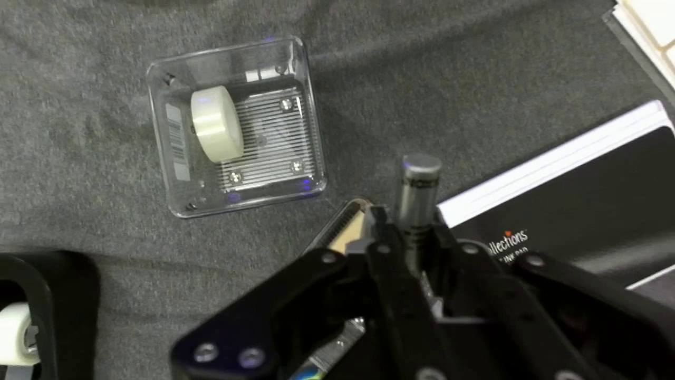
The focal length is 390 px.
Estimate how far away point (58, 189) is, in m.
0.322
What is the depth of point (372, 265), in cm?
11.8
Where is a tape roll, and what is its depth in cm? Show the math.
Location: (214, 111)
Edge pixels: (207, 89), (225, 160)
Size in pixels = √((225 - 207)² + (160 - 89)²) = 73 px
True size ≈ 5.2 cm
Distance from the camera = focal length × true size / size in pixels = 390 × 5.2 / 73 = 27.8 cm
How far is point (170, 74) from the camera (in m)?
0.263
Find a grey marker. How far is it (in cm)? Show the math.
Location: (420, 165)
Edge pixels: (394, 212), (433, 217)
Size in pixels = √((433 - 394)² + (217 - 212)²) = 39 px
True size ≈ 1.5 cm
Distance from the camera = focal length × true size / size in pixels = 390 × 1.5 / 39 = 15.0 cm
